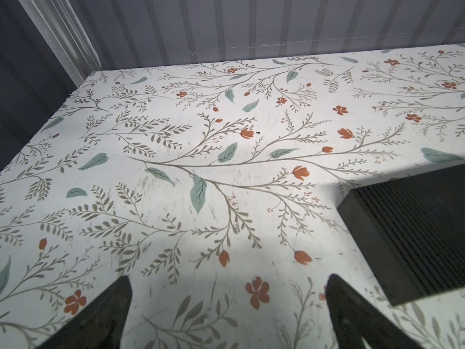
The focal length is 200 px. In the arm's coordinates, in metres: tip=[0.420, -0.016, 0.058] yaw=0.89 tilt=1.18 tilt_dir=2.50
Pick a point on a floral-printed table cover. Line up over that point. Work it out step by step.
Floral-printed table cover: pixel (186, 175)
Spot straight below the gripper: (233, 306)
Error right in the picture ≈ -0.045 m
Error up in the picture ≈ 0.106 m
Picture right, in the arm's axes = (cos(yaw), sin(yaw)) = (cos(0.89), sin(0.89)) = (0.629, 0.777)
Picture up, in the arm's axes = (-sin(yaw), cos(yaw)) = (-0.777, 0.629)
Move = error right × picture right + error up × picture up = -0.045 × (0.629, 0.777) + 0.106 × (-0.777, 0.629) = (-0.111, 0.032) m
New position = tip + move = (0.420, -0.016) + (-0.111, 0.032) = (0.309, 0.016) m
Length of the move = √((-0.111)² + 0.032²) = 0.116 m
Lined up to begin with (within 0.02 m)? 0.116 ≥ 0.02, so no
